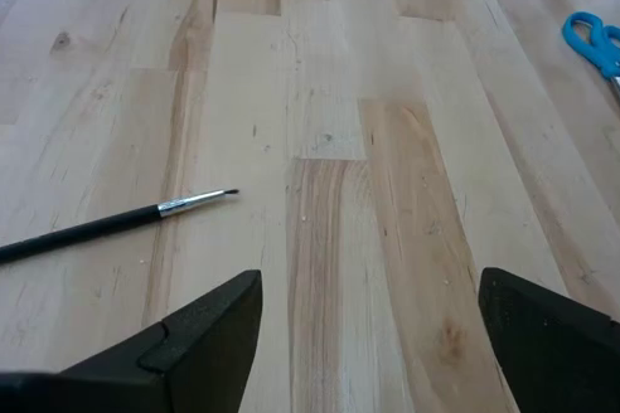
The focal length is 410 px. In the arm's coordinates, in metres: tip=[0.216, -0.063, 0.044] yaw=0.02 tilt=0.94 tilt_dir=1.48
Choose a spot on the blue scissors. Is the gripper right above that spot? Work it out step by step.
Blue scissors: pixel (604, 47)
Where the gripper would land: (339, 346)
Error right in the image: about 0.196 m
Error up in the image: about 0.222 m
Image right, in the arm's axes = (cos(yaw), sin(yaw)) = (cos(0.02), sin(0.02)) = (1.000, 0.020)
Image up, in the arm's axes = (-sin(yaw), cos(yaw)) = (-0.020, 1.000)
Move = error right * image right + error up * image up = 0.196 * (1.000, 0.020) + 0.222 * (-0.020, 1.000) = (0.192, 0.226) m
New position = tip + move = (0.216, -0.063) + (0.192, 0.226) = (0.408, 0.163) m
Distance to move = sqrt(0.192^2 + 0.226^2) = 0.297 m
Lined up (within 0.02 m)? 0.297 >= 0.02, so no
